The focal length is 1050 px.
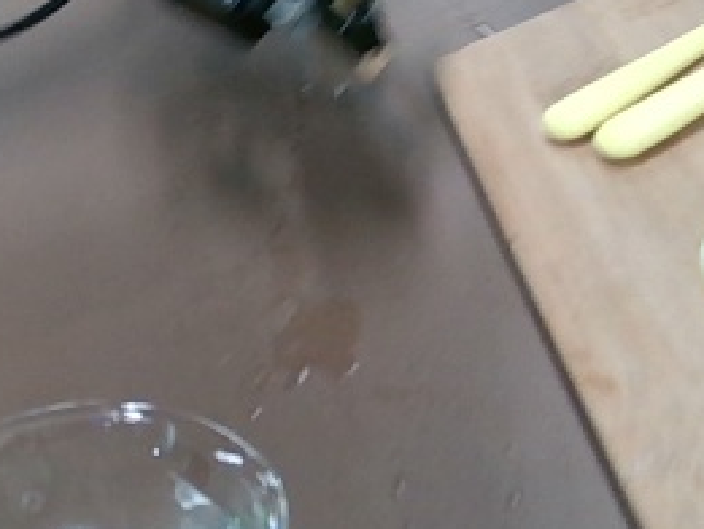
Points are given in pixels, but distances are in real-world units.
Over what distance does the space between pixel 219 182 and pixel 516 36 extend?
0.515 ft

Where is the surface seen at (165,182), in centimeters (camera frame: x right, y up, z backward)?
(-9.7, 4.3, -53.8)

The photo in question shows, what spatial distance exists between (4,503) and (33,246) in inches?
14.02

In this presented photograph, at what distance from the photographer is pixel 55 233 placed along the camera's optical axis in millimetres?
542

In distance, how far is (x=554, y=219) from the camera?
0.415 metres

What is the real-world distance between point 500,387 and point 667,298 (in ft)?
0.214

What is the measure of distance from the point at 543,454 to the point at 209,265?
0.186 m

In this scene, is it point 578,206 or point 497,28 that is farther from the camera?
point 497,28

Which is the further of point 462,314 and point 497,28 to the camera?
point 497,28

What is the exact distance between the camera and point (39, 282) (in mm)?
519

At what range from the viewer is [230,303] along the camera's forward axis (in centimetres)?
46.7

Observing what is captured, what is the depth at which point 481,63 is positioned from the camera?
491mm

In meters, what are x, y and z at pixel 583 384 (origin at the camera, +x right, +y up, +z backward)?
(0.076, -0.040, -0.366)

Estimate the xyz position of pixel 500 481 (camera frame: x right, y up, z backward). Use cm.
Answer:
(4.9, -7.4, -37.1)

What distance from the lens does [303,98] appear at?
1.795 ft

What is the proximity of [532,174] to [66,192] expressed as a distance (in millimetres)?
261

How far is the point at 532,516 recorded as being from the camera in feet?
1.175

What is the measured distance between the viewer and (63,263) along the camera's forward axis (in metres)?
0.522

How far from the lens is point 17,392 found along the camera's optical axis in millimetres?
472

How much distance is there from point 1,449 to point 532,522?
7.88 inches
